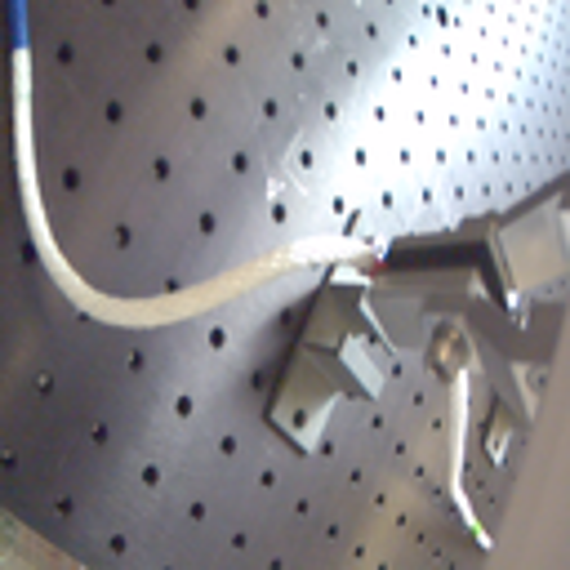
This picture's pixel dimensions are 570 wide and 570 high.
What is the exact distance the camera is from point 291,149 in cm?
20.6

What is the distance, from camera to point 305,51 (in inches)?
8.20

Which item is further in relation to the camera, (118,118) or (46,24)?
(118,118)

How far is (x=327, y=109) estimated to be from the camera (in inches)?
8.81

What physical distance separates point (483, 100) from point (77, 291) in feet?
0.922

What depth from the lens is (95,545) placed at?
0.157 m

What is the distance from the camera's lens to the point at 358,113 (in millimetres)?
229

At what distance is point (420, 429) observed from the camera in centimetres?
26.6

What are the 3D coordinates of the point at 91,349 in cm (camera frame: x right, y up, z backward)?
(-7.1, -1.6, -15.6)

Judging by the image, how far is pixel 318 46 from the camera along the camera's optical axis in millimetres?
213

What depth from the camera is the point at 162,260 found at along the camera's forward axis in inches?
6.77

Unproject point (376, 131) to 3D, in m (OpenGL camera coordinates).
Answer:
(0.045, 0.062, -0.236)

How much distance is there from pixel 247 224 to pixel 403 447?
13.8 cm

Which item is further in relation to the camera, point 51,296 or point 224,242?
point 224,242

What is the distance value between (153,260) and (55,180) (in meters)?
0.043

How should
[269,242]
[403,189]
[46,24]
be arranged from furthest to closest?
[403,189], [269,242], [46,24]

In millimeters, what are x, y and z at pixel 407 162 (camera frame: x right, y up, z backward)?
(66, 53, -253)

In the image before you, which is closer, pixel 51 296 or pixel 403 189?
pixel 51 296

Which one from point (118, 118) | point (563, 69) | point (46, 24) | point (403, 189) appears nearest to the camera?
point (46, 24)

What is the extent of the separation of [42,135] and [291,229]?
0.356 feet

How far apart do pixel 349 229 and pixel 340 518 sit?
0.111 m

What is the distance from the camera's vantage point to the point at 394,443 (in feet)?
0.825

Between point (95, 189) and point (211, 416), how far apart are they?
8.1cm
